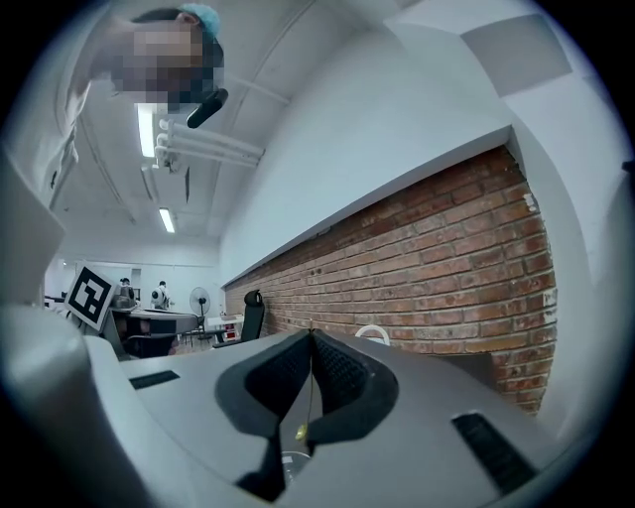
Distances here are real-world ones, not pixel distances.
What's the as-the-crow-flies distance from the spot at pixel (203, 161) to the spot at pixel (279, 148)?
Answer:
About 1.64 m.
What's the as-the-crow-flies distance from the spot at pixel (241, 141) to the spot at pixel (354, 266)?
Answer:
About 1.94 m.
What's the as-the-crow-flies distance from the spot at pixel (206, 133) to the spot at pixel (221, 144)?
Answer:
About 0.24 m.
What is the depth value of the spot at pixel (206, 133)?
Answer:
About 1.19 m.
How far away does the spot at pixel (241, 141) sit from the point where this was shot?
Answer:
About 1.46 m.
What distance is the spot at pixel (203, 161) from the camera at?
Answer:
About 1.87 m.
